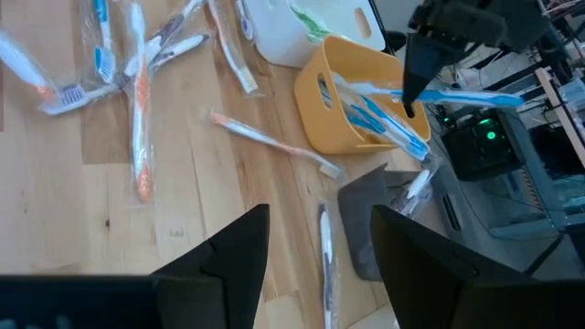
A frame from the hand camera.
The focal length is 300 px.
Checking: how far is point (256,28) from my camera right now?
approximately 38.6 cm
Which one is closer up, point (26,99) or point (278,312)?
point (26,99)
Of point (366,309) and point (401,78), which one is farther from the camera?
point (401,78)
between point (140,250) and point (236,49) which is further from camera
point (236,49)
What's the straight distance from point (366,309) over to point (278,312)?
approximately 12.8 cm
